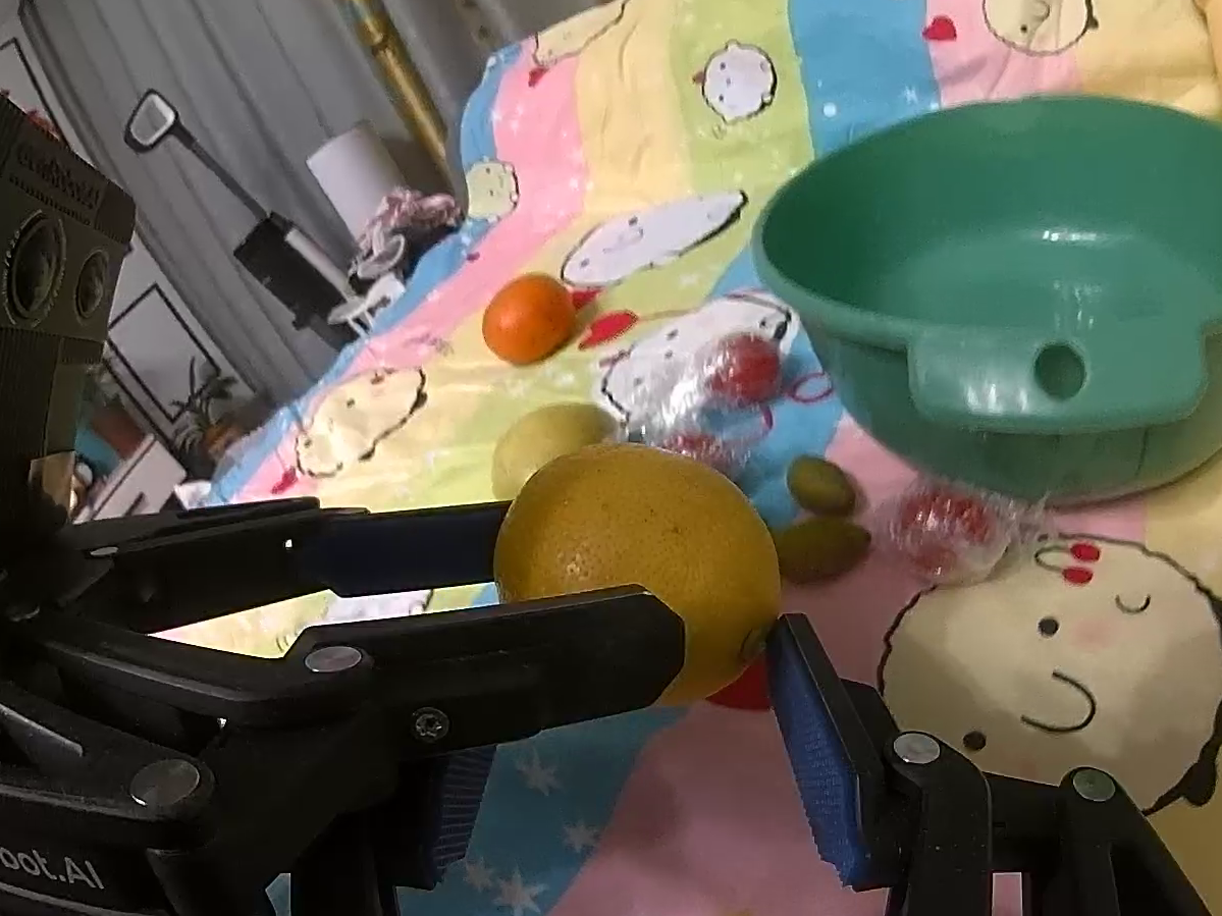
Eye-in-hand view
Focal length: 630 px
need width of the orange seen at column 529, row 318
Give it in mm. 64
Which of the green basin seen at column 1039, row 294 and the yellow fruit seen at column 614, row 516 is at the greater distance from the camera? green basin
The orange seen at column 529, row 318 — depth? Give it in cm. 39.4
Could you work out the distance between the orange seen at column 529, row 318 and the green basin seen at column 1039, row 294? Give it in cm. 29.8
